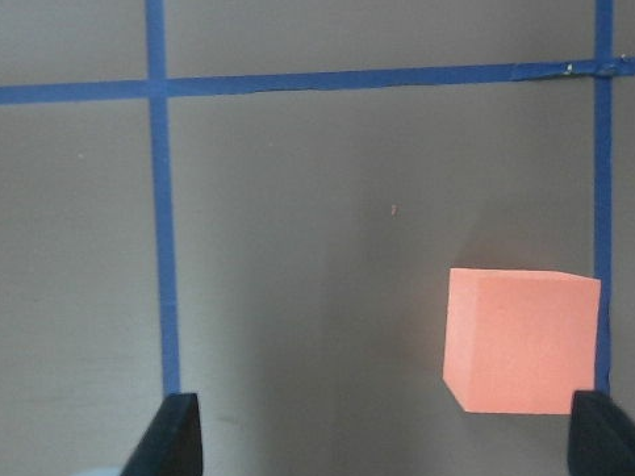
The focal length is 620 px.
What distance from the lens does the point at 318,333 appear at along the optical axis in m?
0.341

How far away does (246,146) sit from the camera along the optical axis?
1.120ft

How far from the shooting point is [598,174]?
0.336m

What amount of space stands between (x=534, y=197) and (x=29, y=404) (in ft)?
0.996

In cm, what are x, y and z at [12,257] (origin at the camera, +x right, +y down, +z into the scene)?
(-16.8, 1.1, 34.5)

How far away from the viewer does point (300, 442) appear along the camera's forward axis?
34.1 centimetres

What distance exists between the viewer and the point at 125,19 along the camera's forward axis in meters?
0.342

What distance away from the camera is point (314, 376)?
1.119 feet

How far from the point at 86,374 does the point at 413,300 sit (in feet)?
0.613

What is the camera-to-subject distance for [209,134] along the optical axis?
0.342m

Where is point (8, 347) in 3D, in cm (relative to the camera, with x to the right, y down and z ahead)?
(-17.2, 6.1, 34.5)

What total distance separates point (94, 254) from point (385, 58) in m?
0.193

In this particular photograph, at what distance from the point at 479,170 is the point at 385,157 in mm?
52

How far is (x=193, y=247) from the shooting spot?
0.342 meters

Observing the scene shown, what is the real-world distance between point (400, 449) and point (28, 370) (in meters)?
0.212

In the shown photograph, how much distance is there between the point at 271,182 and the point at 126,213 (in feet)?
0.267

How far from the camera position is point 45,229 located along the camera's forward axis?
13.56 inches

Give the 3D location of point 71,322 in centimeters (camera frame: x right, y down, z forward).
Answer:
(-13.6, 4.7, 34.4)
